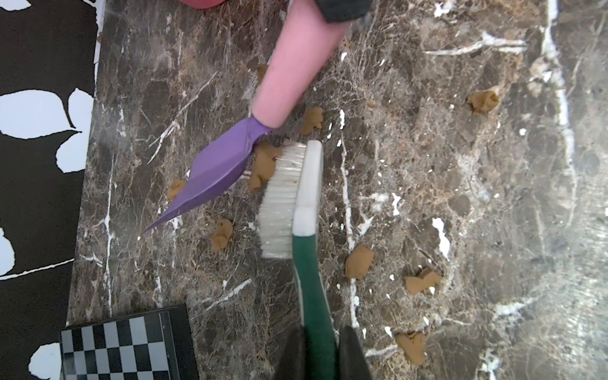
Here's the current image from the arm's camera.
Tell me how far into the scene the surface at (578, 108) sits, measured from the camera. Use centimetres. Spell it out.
Nineteen centimetres.
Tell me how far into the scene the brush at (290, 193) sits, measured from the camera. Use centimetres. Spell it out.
Fourteen centimetres.
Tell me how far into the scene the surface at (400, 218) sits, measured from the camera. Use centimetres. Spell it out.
Twenty-five centimetres.
